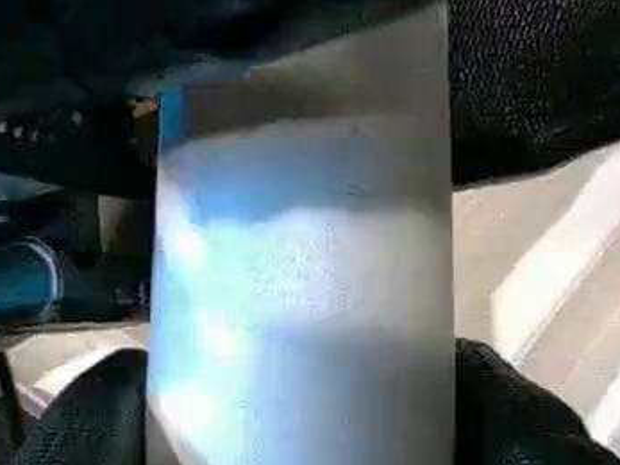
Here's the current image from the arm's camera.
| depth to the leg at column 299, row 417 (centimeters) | 8 |
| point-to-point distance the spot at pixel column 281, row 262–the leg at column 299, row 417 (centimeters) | 2 |
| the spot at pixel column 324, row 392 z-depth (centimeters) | 8 |
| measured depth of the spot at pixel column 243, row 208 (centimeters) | 8 |
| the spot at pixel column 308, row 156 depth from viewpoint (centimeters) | 8 |
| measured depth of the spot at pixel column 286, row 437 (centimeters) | 8 |
